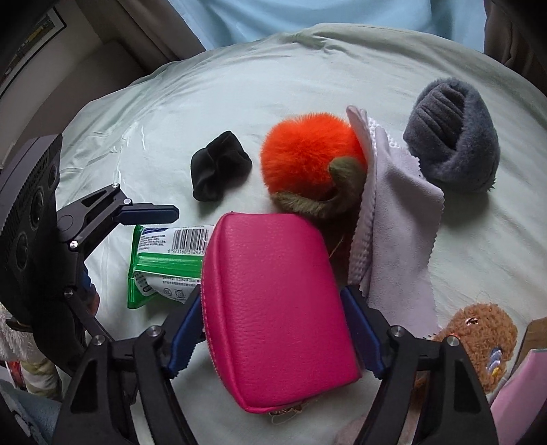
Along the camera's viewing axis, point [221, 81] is 32 centimetres out.
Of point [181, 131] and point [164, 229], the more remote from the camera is point [181, 131].
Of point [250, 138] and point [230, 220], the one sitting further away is point [250, 138].
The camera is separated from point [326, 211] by 12 centimetres.
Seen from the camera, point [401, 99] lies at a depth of 17 centimetres.
